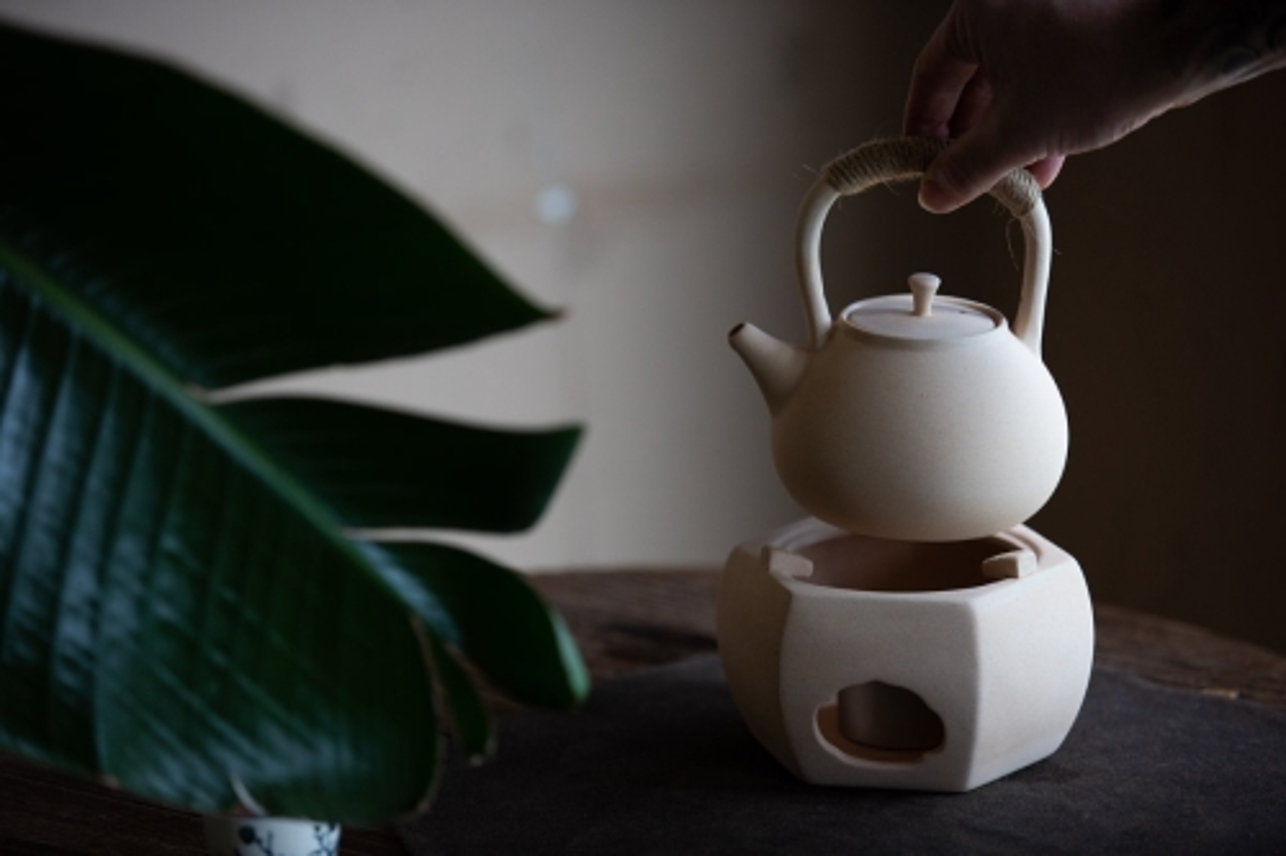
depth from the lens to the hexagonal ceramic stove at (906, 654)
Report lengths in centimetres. 103.5 cm.
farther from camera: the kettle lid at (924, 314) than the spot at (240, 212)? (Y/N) Y.
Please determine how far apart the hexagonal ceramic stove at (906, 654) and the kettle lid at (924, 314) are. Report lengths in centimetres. 16.0 cm.
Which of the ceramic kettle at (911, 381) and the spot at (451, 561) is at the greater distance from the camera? The ceramic kettle at (911, 381).
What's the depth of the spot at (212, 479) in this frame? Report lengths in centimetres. 77.6 cm.
